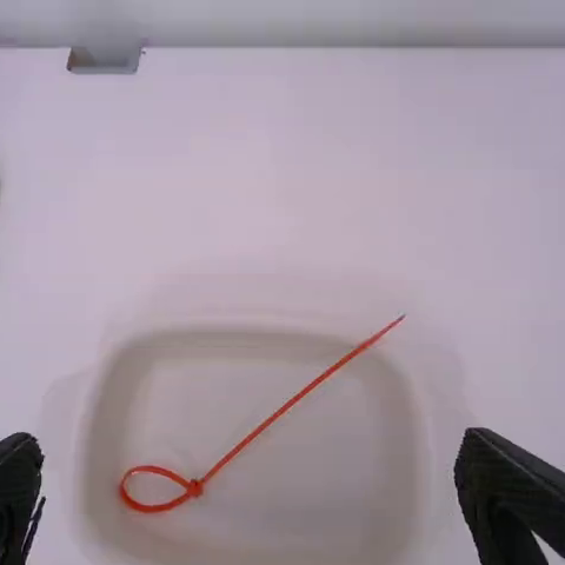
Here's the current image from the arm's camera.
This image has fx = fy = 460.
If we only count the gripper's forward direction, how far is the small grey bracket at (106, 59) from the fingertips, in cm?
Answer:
39.3 centimeters.
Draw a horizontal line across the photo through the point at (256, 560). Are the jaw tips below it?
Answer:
No.
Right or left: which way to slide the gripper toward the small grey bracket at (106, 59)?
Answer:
Left.
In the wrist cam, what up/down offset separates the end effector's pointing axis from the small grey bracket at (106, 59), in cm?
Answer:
Up 7.8 centimeters.
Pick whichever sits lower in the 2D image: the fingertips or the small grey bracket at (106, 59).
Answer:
The fingertips.
